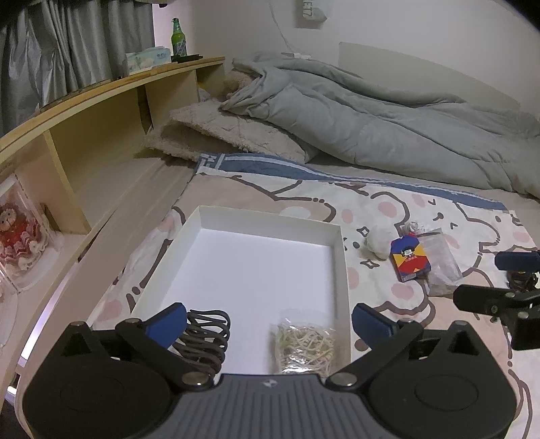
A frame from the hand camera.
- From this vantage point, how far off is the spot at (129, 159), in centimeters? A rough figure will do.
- Approx. 73cm.
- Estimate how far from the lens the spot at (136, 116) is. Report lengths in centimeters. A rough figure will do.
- Approx. 85cm.
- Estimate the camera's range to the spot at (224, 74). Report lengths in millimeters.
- Approx. 1041mm.
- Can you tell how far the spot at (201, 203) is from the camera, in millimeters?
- Approx. 526mm.
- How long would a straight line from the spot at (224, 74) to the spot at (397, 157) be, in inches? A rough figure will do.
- Approx. 37in.
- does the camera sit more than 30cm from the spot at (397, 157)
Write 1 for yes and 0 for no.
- 1
